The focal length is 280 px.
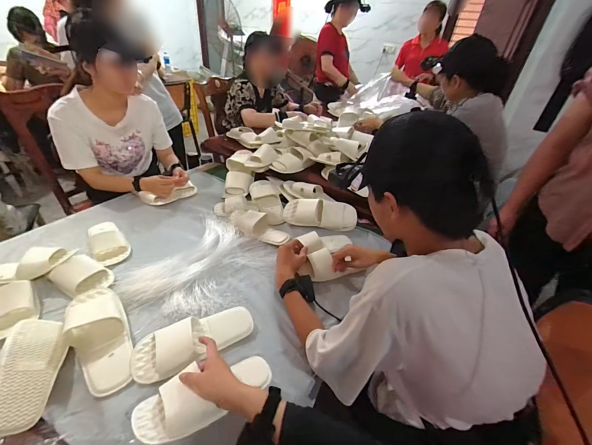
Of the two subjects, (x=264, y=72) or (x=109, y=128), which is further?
(x=264, y=72)

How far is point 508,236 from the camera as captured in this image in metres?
0.952

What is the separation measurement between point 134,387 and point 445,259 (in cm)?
62.8

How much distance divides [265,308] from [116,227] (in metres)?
0.562

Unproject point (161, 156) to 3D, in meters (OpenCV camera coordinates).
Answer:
(-0.577, -0.283, 1.183)

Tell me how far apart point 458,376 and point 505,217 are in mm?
754

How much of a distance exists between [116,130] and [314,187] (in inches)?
30.43

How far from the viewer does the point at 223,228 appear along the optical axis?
89.8 centimetres

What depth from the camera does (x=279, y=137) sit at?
1148mm

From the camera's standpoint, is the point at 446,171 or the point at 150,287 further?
the point at 150,287

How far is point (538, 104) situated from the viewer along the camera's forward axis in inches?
62.50

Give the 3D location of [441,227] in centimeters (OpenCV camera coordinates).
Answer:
(25.0, 0.8, 47.5)

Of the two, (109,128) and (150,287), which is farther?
(109,128)

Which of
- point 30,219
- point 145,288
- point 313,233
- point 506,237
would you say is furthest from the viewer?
point 30,219

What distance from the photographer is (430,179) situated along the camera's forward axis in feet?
1.481

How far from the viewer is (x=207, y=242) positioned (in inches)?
32.85

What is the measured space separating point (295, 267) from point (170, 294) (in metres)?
0.325

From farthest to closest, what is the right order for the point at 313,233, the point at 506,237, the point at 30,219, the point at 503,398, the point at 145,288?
the point at 30,219 > the point at 506,237 > the point at 313,233 > the point at 145,288 > the point at 503,398

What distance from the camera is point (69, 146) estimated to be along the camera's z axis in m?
0.963

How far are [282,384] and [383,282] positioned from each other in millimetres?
335

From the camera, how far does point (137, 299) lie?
26.62 inches

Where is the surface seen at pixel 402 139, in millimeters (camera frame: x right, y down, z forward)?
(176, -137, 458)

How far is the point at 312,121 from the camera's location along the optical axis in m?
1.130
